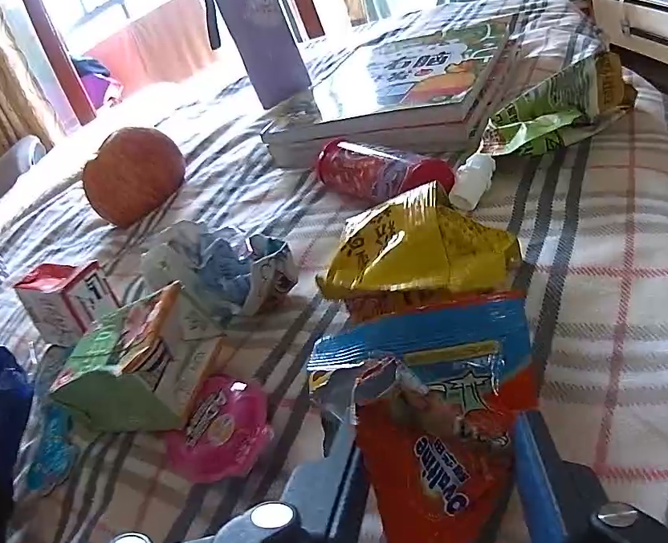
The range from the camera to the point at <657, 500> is 10 cm.
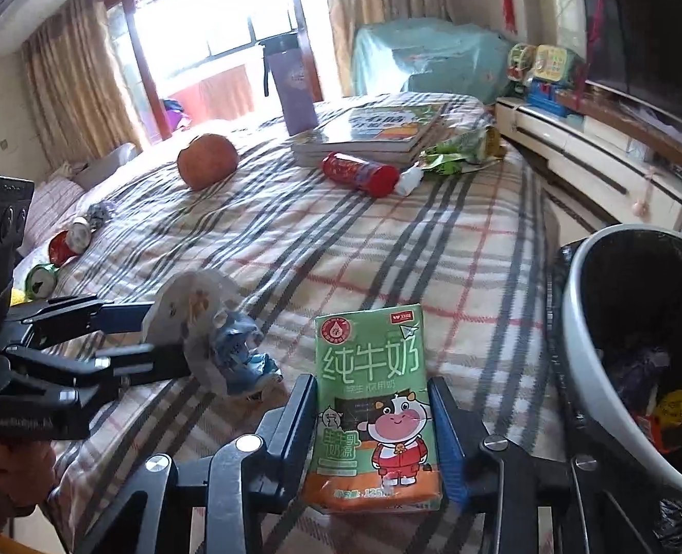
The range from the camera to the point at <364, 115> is 44 cm.
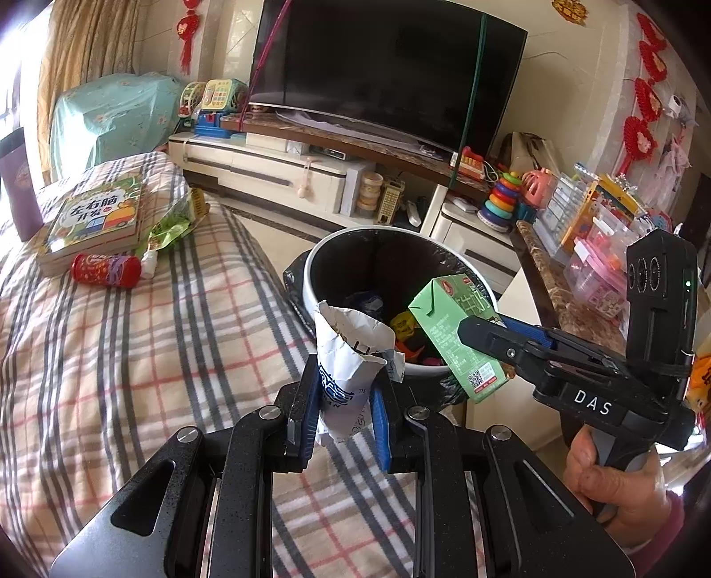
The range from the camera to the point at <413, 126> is 101 cm.
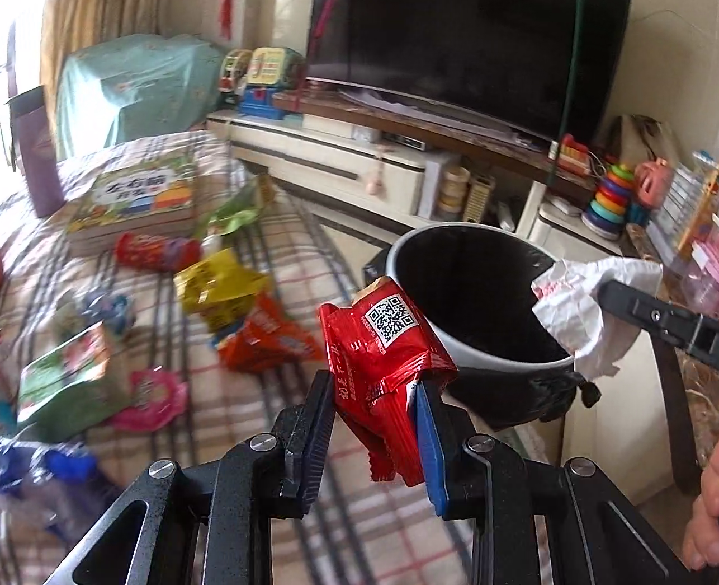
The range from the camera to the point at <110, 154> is 48 cm.
